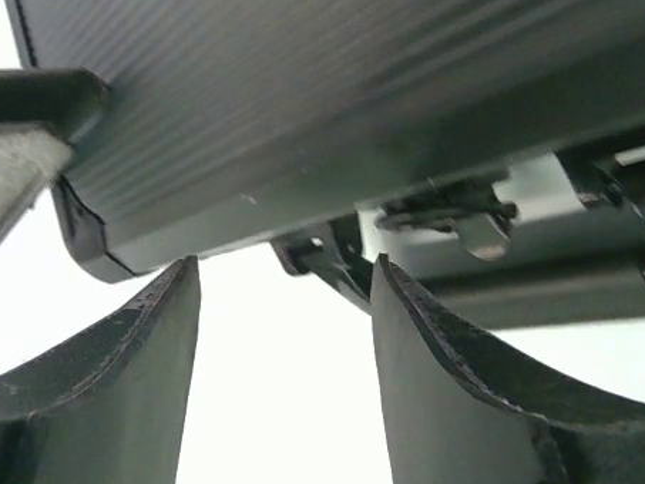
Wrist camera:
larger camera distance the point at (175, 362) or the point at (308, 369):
the point at (308, 369)
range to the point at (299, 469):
13.6 inches
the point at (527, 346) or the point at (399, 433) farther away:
the point at (527, 346)
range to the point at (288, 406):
13.4 inches
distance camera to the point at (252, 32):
6.2 inches
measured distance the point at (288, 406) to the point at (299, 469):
1.4 inches
